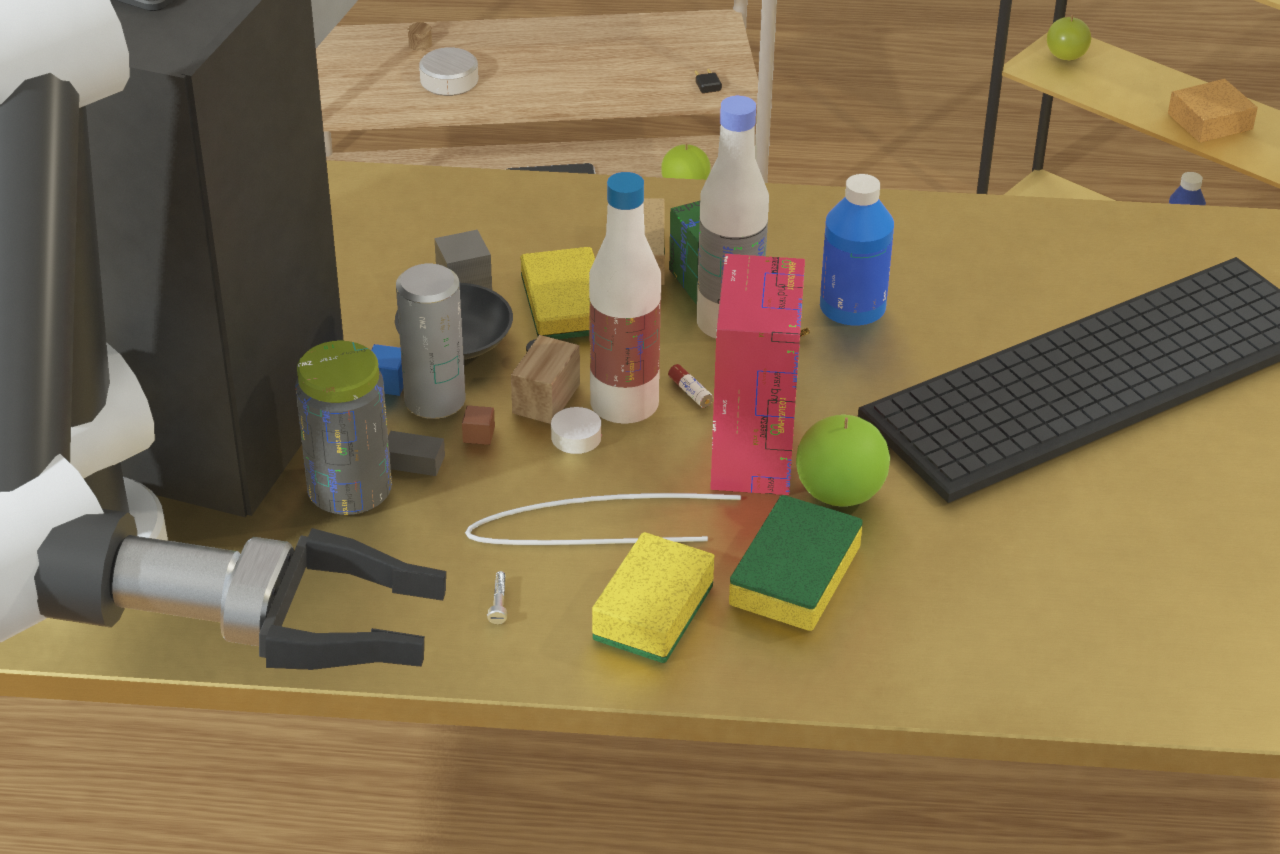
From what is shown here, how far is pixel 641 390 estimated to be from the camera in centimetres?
197.5

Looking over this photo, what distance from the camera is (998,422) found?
6.474ft

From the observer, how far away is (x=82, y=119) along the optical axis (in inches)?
61.06

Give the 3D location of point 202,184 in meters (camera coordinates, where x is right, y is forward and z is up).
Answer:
(-0.320, 1.688, 0.178)

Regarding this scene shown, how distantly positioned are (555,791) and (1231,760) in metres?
1.104

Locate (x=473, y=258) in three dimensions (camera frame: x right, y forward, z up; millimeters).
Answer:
(-152, 2106, 154)

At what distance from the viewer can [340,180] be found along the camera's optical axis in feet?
7.456

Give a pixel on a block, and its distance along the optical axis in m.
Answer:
(415, 453), 1.933 m

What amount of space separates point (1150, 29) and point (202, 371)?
8.453ft

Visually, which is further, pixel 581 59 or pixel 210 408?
pixel 581 59

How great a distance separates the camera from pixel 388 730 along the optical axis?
2738 mm

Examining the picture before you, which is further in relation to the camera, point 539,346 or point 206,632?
point 539,346

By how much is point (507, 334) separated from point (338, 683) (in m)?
0.446

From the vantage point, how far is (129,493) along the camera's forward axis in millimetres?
1869

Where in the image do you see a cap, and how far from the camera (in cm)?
(576, 430), 196.2 cm

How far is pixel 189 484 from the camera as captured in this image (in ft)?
6.224

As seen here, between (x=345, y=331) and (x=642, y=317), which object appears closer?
(x=642, y=317)

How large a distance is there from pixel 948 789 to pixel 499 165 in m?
1.389

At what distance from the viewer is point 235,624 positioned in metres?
1.378
